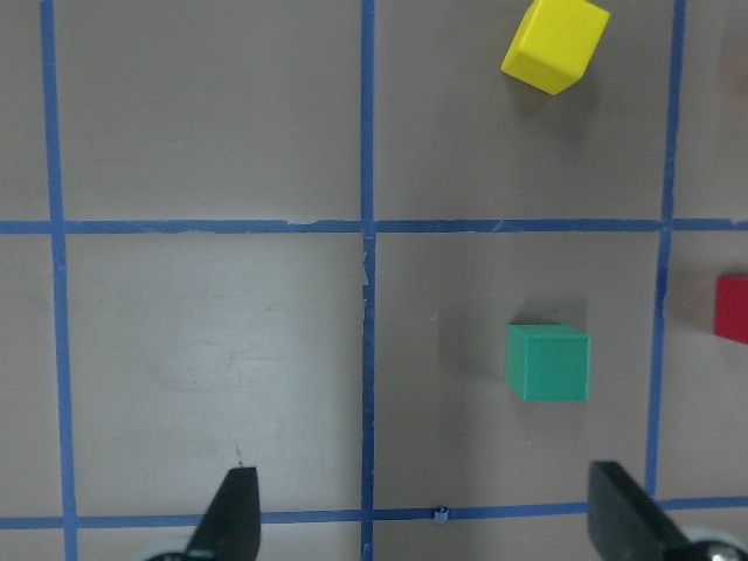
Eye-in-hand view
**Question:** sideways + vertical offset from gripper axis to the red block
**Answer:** right 0.270 metres, then up 0.007 metres

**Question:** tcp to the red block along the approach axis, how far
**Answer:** 0.271 metres

